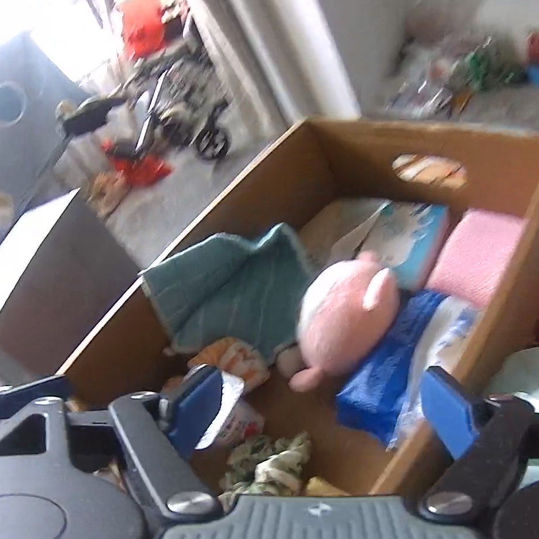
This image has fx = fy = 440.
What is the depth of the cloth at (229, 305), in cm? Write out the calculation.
True size ~ 14.8 cm
Endpoints: (167, 334), (311, 268)
Apparent size = sqrt((311 - 167)**2 + (334 - 268)**2) = 158 px
Depth = focal length * true size / apparent size = 440 * 14.8 / 158 = 41.2 cm
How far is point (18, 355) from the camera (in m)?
0.96
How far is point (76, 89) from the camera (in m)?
1.98
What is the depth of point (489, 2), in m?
1.45
